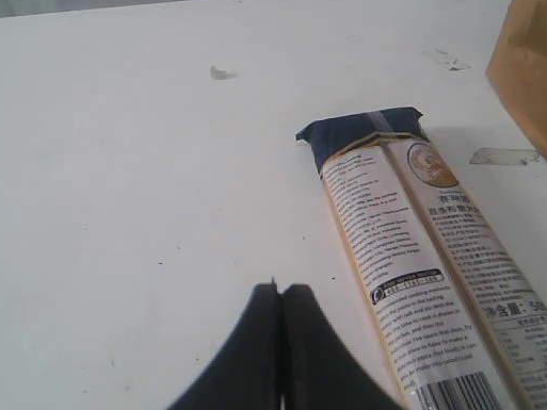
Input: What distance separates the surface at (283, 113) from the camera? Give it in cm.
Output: 45 cm.
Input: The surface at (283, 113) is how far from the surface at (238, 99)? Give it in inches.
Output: 2 in.
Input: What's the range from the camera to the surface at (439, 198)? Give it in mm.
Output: 315 mm.
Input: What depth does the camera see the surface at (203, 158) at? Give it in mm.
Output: 407 mm.
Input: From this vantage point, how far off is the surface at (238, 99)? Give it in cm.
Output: 47 cm.
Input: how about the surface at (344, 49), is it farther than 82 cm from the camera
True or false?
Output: False.
